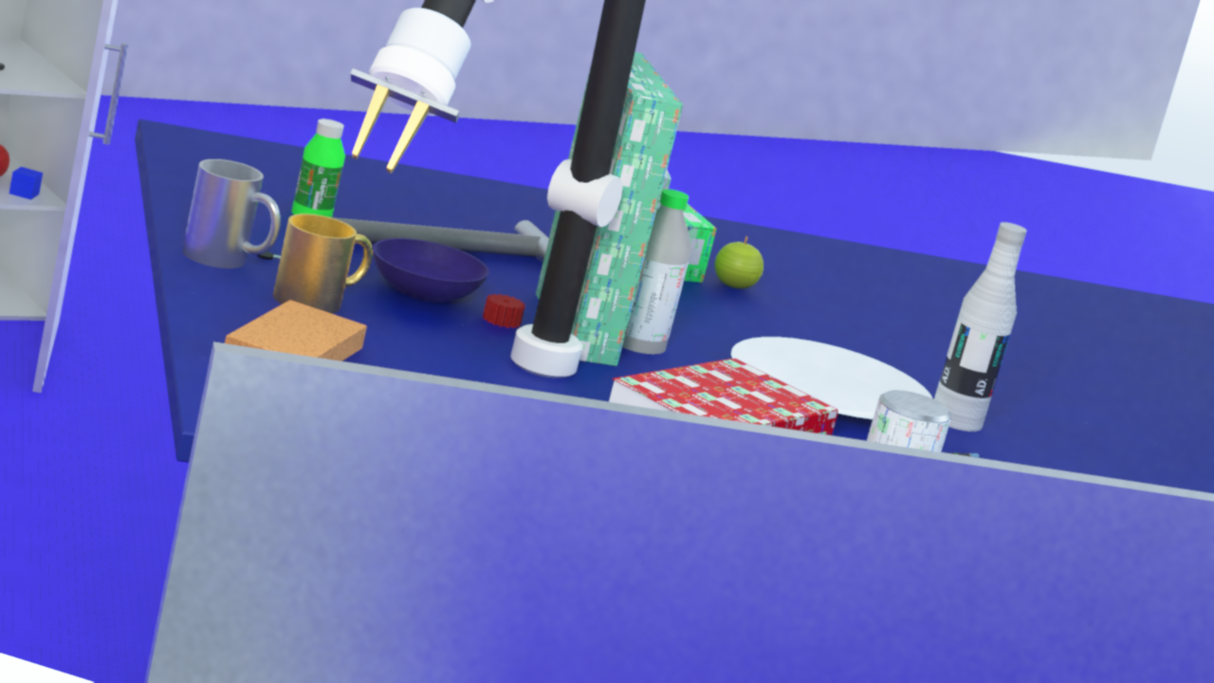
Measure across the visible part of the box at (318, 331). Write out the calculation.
Physical size ≈ 11.8 cm
Opposite edges: (253, 321), (363, 338)
Size in pixels = √((363 - 253)² + (338 - 321)²) = 111 px
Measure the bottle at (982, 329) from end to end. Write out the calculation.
Physical size ≈ 23.6 cm
Opposite edges: (953, 427), (1014, 224)
Size in pixels = √((1014 - 953)² + (427 - 224)²) = 212 px
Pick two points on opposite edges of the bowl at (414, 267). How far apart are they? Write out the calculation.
Physical size ≈ 12.0 cm
Opposite edges: (374, 258), (480, 284)
Size in pixels = √((480 - 374)² + (284 - 258)²) = 109 px
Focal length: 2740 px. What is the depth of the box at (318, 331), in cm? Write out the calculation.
Depth = focal length · physical size / size in pixels = 2740 · 11.8 / 111 = 291.3 cm
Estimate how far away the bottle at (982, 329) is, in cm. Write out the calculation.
Depth = focal length · physical size / size in pixels = 2740 · 23.6 / 212 = 305.0 cm
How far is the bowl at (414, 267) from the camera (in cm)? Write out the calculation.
Depth = focal length · physical size / size in pixels = 2740 · 12.0 / 109 = 301.7 cm
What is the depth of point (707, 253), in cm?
331.8
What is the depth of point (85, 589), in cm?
385.6
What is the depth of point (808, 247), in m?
3.598
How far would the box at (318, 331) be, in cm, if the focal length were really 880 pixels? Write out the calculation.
Depth = focal length · physical size / size in pixels = 880 · 11.8 / 111 = 93.5 cm
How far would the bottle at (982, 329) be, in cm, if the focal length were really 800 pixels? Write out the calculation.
Depth = focal length · physical size / size in pixels = 800 · 23.6 / 212 = 89.1 cm
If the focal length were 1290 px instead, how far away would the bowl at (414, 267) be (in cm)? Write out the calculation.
Depth = focal length · physical size / size in pixels = 1290 · 12.0 / 109 = 142.0 cm
